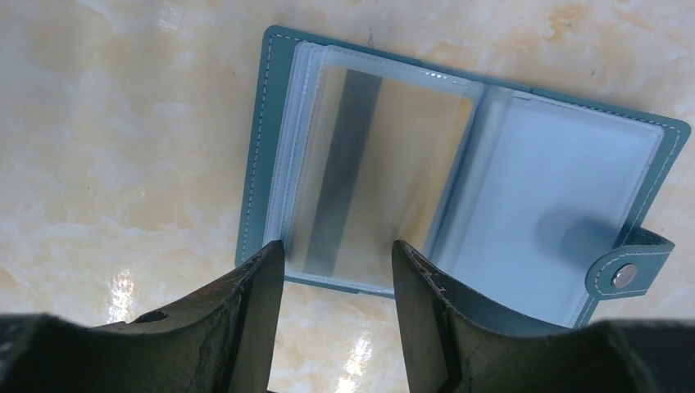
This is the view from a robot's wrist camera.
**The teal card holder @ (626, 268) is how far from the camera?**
14.1 centimetres or so.

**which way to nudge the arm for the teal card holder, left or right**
From what I can see, right.

